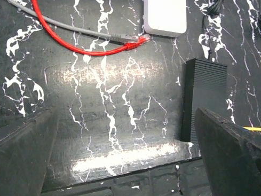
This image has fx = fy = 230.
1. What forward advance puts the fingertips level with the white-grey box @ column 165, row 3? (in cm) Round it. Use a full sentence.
The gripper's remaining advance to be level with the white-grey box @ column 165, row 3 is 27cm.
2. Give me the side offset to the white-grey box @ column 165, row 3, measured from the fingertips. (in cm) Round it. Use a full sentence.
The horizontal offset in the image from the tool tip to the white-grey box @ column 165, row 3 is 6cm right.
